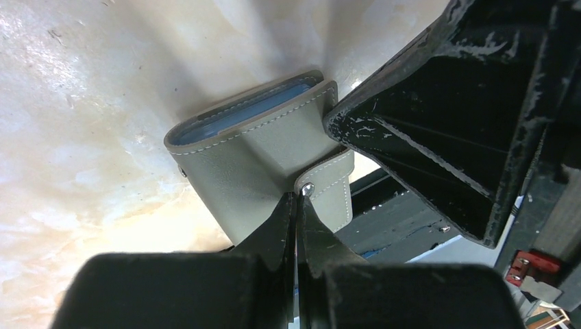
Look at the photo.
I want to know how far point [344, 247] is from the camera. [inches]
3.3 inches
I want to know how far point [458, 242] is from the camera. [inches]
12.0 inches
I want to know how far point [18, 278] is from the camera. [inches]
6.5 inches
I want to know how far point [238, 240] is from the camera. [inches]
6.4 inches
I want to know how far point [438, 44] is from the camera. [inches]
2.4 inches
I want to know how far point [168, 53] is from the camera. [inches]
4.3 inches
